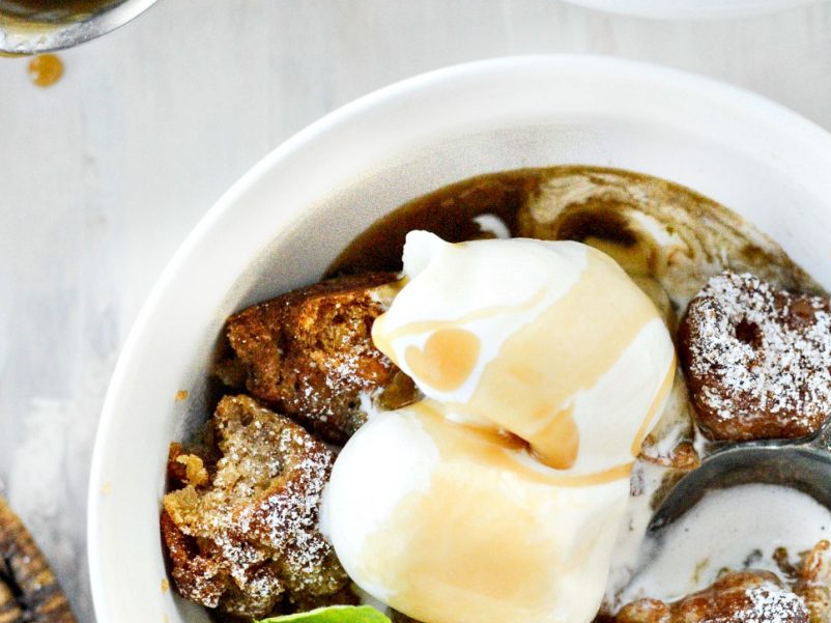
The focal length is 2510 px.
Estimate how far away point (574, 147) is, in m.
0.459
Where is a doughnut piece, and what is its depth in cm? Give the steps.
Position in the image: (250, 515)
Edges: (237, 396), (261, 616)
Size in the image = sqrt((261 - 237)**2 + (616 - 396)**2) = 221 px
Physical size ~ 4.0 cm
Depth = focal length * physical size / size in the image = 2510 * 4.0 / 221 = 45.4 cm
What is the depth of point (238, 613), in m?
0.460
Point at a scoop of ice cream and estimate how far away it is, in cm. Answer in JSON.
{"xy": [502, 439], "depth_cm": 44.9}
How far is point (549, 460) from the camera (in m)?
0.447
